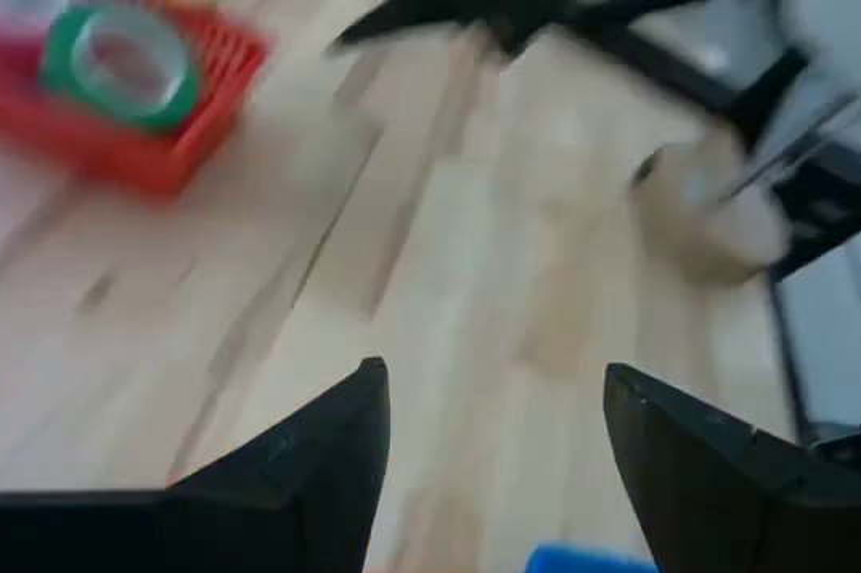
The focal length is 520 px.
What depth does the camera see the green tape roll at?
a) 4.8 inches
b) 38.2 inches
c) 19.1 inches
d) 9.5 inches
d
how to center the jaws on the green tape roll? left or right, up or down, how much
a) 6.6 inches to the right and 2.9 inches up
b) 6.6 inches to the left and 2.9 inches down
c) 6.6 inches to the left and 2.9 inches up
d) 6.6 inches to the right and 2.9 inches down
c
